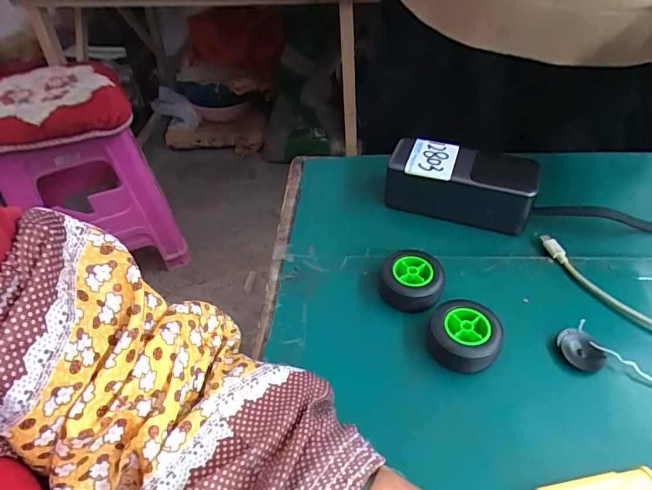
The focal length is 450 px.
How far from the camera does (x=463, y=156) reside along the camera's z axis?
407 millimetres

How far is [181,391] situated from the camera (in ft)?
0.680

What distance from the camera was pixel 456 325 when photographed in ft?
1.011

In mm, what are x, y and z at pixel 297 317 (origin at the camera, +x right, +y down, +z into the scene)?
(-22, 55, 339)

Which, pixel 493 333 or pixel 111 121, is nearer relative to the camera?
pixel 493 333

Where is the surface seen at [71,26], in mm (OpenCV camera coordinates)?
(-763, -653, 1338)

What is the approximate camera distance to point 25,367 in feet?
0.541

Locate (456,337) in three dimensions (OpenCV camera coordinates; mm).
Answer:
(88, 63, 302)

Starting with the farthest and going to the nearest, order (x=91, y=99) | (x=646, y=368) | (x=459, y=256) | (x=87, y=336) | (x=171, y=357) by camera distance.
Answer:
(x=91, y=99) → (x=459, y=256) → (x=646, y=368) → (x=171, y=357) → (x=87, y=336)

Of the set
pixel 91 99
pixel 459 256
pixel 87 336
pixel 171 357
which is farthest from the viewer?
pixel 91 99

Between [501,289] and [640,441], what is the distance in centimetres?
13.0

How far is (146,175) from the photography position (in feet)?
3.702

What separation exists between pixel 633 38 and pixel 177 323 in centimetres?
44.1

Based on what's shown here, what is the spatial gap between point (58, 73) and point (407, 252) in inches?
39.71

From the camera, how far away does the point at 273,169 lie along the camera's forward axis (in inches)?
60.83

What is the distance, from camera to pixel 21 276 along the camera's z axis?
172 mm

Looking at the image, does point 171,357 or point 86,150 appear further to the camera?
point 86,150

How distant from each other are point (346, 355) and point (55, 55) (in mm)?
1279

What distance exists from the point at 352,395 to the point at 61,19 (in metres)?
1.515

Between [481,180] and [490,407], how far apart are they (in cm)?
18.7

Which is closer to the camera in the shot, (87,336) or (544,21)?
(87,336)

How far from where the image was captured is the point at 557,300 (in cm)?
34.2

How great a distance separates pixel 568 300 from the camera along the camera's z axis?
0.340 metres
